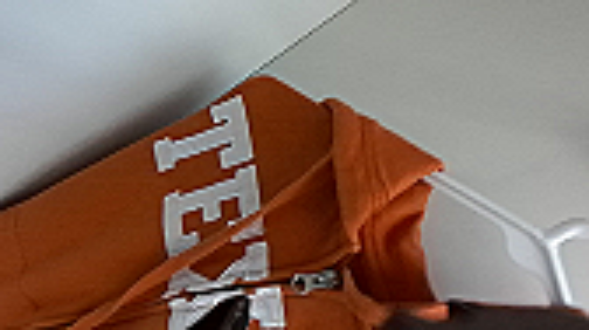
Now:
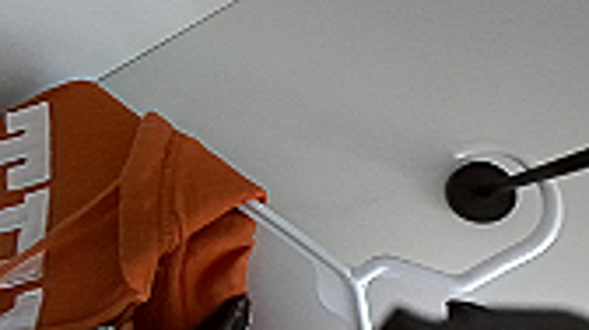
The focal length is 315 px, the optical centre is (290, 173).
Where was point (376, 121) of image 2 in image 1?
[535, 93]
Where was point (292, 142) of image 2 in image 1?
[445, 118]
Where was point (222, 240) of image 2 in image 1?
[401, 205]
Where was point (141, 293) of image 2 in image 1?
[356, 245]
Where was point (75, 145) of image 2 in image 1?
[269, 128]
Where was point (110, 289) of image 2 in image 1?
[323, 242]
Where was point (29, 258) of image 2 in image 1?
[253, 217]
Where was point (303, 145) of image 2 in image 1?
[457, 121]
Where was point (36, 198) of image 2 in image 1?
[247, 173]
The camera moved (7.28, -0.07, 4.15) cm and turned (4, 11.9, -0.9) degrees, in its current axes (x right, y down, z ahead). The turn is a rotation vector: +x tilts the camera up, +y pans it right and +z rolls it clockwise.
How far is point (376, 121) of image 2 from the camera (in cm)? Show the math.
Same point in image 1: (535, 93)
Lens distortion: small
Without the rotation = (535, 93) rotated by (-4, -11.9, 0.9) degrees = (442, 127)
Parallax in x = 442 - 376 = 66 px
Pixels from centre = 442 - 290 = 152 px
Depth = (focal length * move right - pixels from centre * move ahead) / parallax = (315 * 7.28 - 152 * 4.15) / 66 = (2293.2 - 630.8) / 66 = 1662.4 / 66 = 25.2 cm
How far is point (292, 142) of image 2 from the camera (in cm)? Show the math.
Same point in image 1: (445, 118)
Lens distortion: small
Without the rotation = (445, 118) rotated by (-4, -11.9, 0.9) degrees = (370, 145)
Parallax in x = 370 - 292 = 78 px
Pixels from centre = 370 - 290 = 80 px
Depth = (focal length * move right - pixels from centre * move ahead) / parallax = (315 * 7.28 - 80 * 4.15) / 78 = (2293.2 - 332) / 78 = 1961.2 / 78 = 25.1 cm
